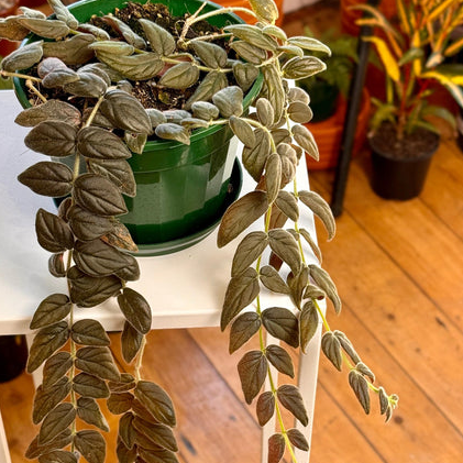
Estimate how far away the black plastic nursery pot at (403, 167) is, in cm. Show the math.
Endpoints: (389, 124), (389, 200)
Physical size ≈ 17.2 cm
Apparent size = 200 − 124 = 76 px
Focal length ≈ 1010 px
Distance = focal length × physical size ÷ apparent size = 1010 × 17.2 ÷ 76 = 228.6 cm
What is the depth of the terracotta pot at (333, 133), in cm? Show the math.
Endpoints: (306, 161), (371, 105)
Physical size ≈ 19.6 cm
Apparent size = √((371 − 306)² + (161 − 105)²) = 86 px
Distance = focal length × physical size ÷ apparent size = 1010 × 19.6 ÷ 86 = 230.2 cm
